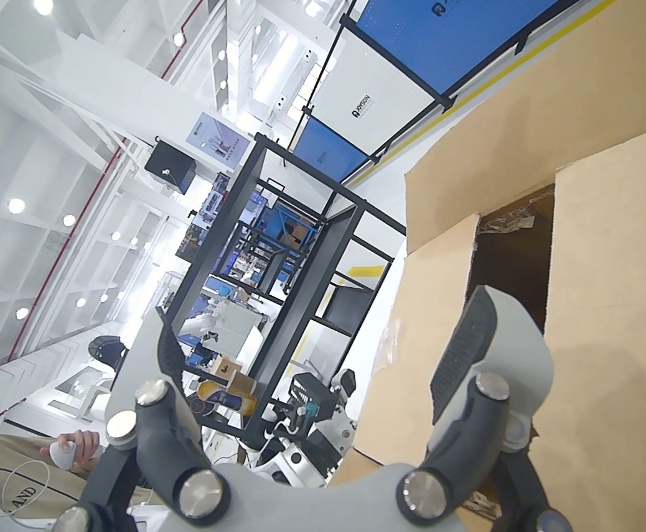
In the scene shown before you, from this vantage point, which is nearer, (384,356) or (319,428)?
(384,356)

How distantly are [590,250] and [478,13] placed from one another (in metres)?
2.58

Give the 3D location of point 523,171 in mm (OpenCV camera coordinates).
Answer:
(165, -76, 241)

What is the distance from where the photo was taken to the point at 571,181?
19.9 cm

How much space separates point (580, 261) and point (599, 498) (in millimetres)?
122

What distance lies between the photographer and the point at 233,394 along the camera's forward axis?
98.7 cm

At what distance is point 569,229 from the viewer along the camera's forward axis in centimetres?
18.8

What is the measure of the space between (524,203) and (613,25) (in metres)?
0.14

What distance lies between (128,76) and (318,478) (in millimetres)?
4208

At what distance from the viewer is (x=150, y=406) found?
7.5 centimetres

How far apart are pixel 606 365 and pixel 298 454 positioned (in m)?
0.35

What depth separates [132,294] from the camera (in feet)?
17.00

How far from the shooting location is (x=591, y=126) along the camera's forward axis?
0.19 meters

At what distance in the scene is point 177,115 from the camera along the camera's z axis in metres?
3.35

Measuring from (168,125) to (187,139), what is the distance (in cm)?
23.9

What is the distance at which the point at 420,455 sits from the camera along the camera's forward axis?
0.679ft

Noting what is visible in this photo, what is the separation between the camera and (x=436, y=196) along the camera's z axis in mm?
354

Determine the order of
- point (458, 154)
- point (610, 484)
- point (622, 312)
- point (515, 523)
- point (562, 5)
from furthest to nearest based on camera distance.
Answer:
point (562, 5) > point (458, 154) > point (622, 312) > point (610, 484) > point (515, 523)

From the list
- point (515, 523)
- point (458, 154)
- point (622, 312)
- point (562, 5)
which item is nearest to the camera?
point (515, 523)

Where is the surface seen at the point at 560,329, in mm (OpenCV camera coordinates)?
(135, 37, 163)

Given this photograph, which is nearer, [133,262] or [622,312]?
[622,312]

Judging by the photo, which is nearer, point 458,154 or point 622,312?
point 622,312

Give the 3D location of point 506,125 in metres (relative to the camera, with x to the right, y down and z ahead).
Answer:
(0.166, -0.127, 0.266)
